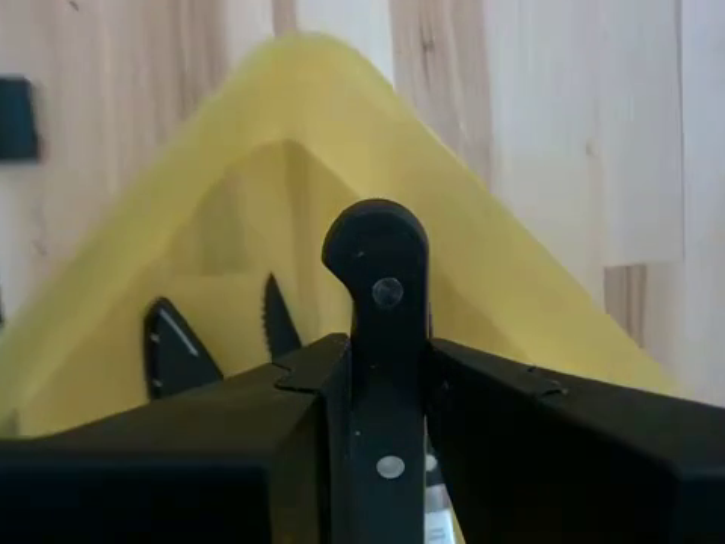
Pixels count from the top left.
Q: Which is closest to the camera between the black-handled knife at x=375, y=304 and the yellow bin at x=541, y=304?
A: the black-handled knife
Q: Which lies at a shorter distance from the camera: the spot at x=186, y=256 or the spot at x=567, y=168?
A: the spot at x=186, y=256
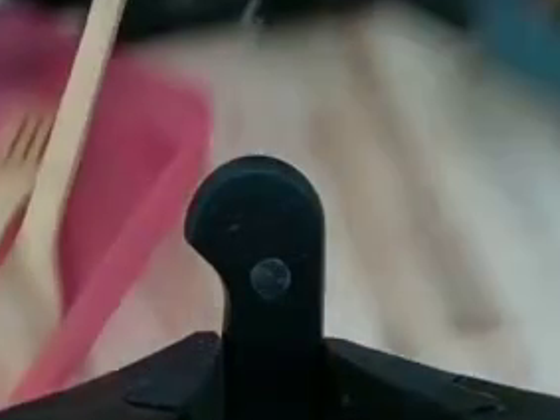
Q: Which is closest to the camera between the spot at x=460, y=169 and the black-handled knife at x=254, y=272?
A: the black-handled knife at x=254, y=272
Q: Which lies at a shorter distance from the camera: the spot at x=216, y=242 or the spot at x=135, y=335?
A: the spot at x=216, y=242
